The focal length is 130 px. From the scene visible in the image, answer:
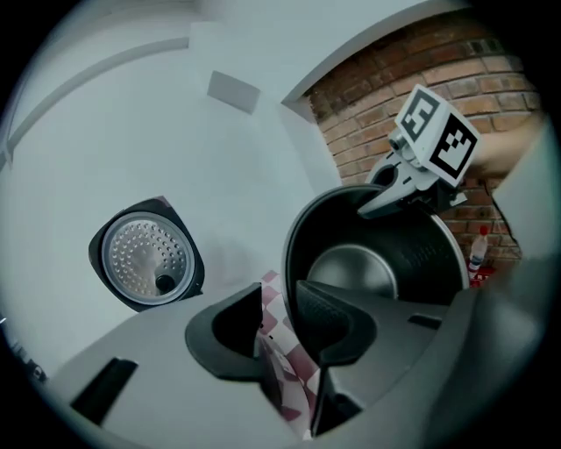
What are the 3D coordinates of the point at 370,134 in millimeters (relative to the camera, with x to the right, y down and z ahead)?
(358, -335, 402)

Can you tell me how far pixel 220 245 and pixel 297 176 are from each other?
16.73 inches

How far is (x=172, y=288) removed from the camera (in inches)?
10.19

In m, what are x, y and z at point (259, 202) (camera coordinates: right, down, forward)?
(-0.087, -0.080, 0.574)

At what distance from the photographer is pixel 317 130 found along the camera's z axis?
54.7 centimetres

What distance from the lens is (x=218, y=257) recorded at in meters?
0.483

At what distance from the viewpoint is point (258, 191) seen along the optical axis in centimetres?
57.1

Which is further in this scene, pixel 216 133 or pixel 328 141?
pixel 328 141

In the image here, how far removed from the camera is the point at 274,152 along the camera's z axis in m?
0.564

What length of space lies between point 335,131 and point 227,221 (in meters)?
0.609

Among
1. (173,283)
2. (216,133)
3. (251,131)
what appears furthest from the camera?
(251,131)

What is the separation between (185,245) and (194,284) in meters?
0.104

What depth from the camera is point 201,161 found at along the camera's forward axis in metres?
0.443

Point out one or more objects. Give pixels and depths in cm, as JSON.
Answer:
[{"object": "inner pot", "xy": [376, 255], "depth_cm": 16.3}]

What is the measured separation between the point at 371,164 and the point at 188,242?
2.273 feet

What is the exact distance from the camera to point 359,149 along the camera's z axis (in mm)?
469

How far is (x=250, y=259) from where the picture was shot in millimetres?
552

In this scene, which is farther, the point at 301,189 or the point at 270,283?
the point at 301,189
